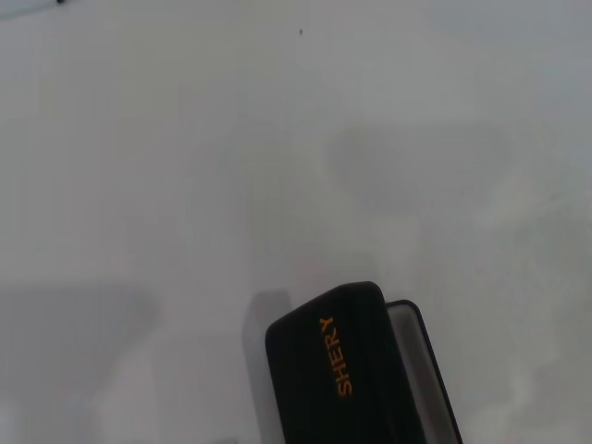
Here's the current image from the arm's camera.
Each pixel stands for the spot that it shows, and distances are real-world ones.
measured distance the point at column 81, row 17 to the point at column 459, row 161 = 29.6 centimeters
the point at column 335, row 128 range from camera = 40.7 centimeters
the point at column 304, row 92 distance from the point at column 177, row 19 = 11.2 centimeters
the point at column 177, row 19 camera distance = 42.5 centimeters
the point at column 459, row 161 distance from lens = 40.8 centimeters
